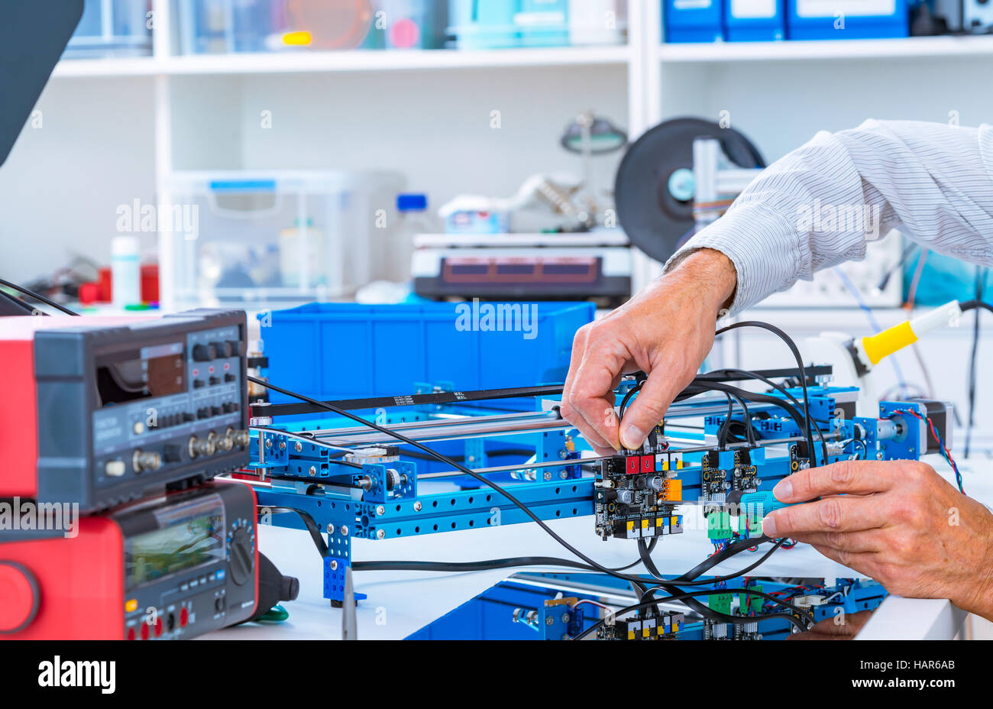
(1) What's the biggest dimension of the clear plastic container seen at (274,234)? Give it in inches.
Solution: I'd say 15.4 inches.
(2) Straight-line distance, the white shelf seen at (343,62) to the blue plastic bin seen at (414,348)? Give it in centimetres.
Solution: About 101.0 centimetres.
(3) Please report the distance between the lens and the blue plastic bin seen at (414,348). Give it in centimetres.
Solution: 164.2 centimetres, roughly.
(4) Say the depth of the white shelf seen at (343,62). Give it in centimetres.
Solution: Close to 252.6 centimetres.
